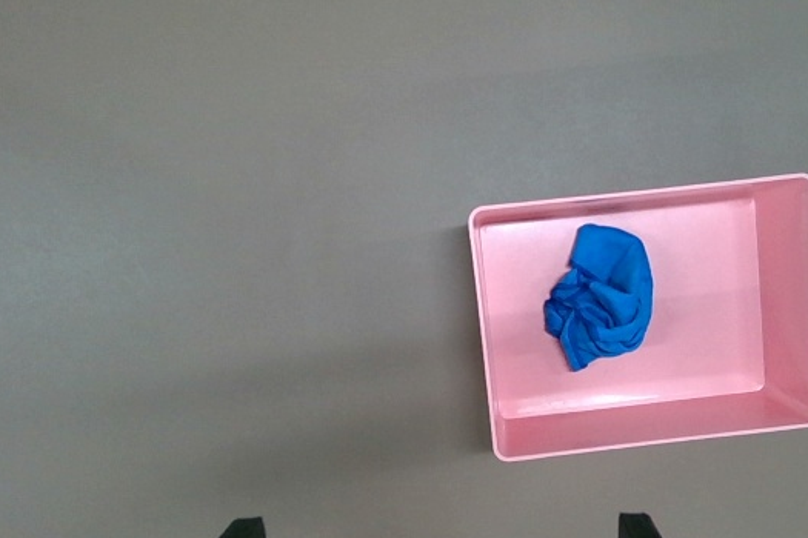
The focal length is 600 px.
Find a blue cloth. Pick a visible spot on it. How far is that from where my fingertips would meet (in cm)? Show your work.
Where the fingertips would meet: at (443, 526), depth ≈ 16.4 cm
Blue cloth: at (599, 306), depth ≈ 59.8 cm
Forward = object depth − fingertip depth = 59.8 − 16.4 = 43.4 cm
Right of the fingertips ≈ 12.8 cm
Down from the fingertips ≈ -6.3 cm
Straight-line distance = √(forward² + right² + down²) = √(43.4² + 12.8² + (-6.3)²) = 45.7 cm
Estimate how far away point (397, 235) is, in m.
0.631
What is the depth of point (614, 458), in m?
0.665
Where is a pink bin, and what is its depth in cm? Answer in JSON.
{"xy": [730, 357], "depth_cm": 65.1}
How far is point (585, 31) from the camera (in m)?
0.608
